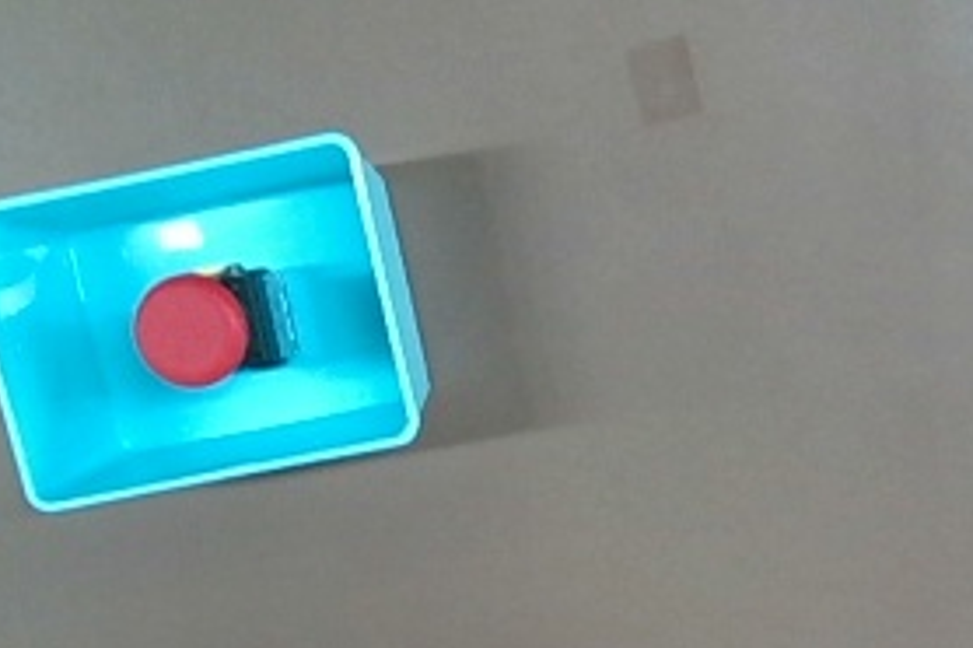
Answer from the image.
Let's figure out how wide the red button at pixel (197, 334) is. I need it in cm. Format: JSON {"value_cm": 3.9}
